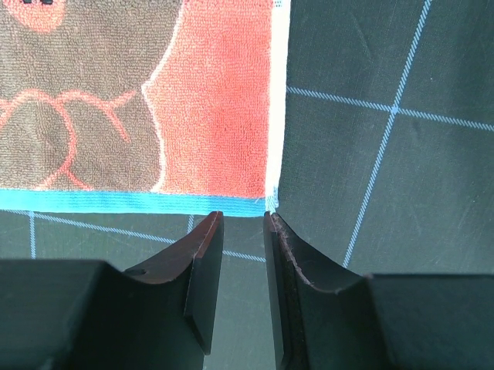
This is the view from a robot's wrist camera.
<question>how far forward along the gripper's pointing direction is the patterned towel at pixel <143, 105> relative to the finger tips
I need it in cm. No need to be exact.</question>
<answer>6 cm</answer>
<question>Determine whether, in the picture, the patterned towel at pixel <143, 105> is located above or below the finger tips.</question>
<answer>above</answer>
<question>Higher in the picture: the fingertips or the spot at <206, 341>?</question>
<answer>the fingertips</answer>
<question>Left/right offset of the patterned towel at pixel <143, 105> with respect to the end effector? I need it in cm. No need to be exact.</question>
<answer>6 cm left</answer>
